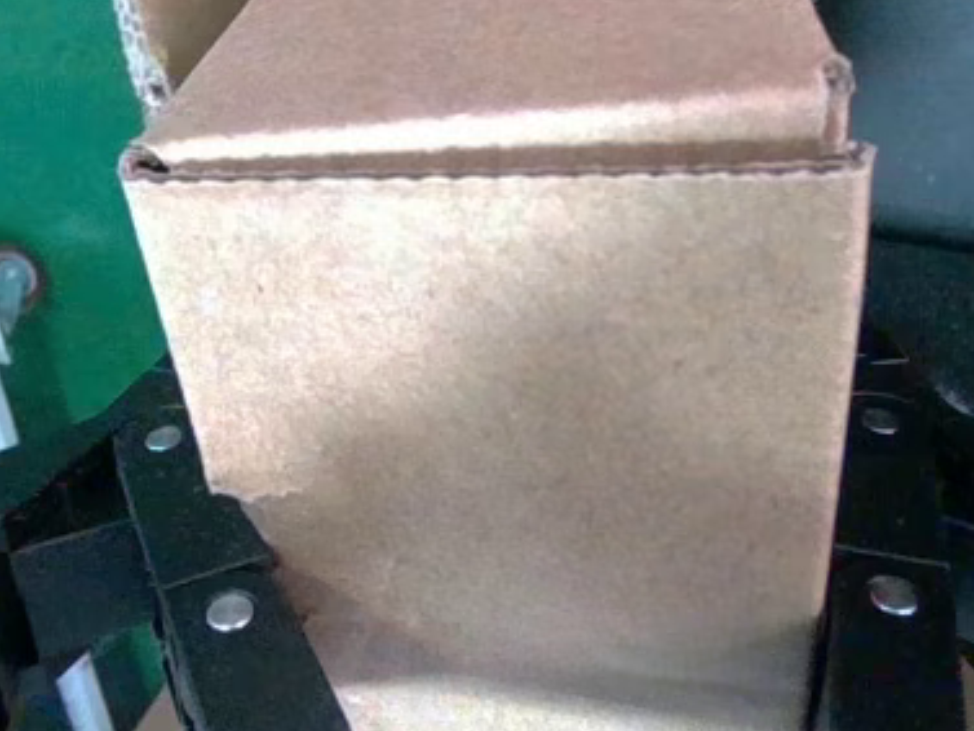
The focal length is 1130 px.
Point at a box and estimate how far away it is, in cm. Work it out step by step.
Pixel: (502, 169)
Endpoints: (144, 248), (865, 236)
Size in pixels = sqrt((865 - 144)^2 + (248 - 236)^2) = 721 px
Actual size: about 5.9 cm
Depth = focal length * actual size / size in pixels = 1130 * 5.9 / 721 = 9.2 cm
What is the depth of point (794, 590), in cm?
10.2
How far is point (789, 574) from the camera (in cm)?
10.1
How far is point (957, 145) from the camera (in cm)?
37.3
